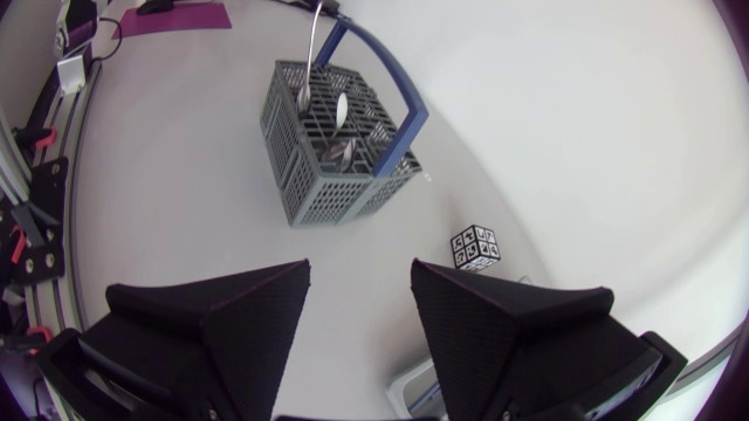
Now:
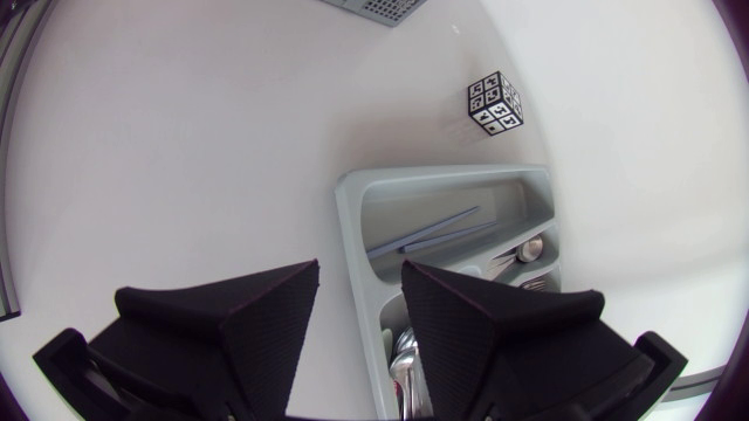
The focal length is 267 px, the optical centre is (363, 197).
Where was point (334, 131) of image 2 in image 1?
[370, 348]
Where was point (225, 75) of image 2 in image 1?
hidden
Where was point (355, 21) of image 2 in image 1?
[353, 239]
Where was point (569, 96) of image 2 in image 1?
[537, 181]
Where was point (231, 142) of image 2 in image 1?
[312, 383]
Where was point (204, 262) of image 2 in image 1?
out of view
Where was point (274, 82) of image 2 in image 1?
[321, 332]
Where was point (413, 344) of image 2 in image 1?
out of view
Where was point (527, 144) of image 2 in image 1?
[509, 248]
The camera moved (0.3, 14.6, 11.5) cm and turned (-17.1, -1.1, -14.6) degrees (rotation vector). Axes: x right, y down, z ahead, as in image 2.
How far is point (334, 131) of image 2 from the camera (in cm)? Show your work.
Same point in image 1: (370, 348)
Lens distortion: too large to triangulate
Depth by eye ≈ 21.8 cm
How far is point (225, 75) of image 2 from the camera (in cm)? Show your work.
Same point in image 1: hidden, so can't triangulate
Depth by eye ≈ 17.2 cm
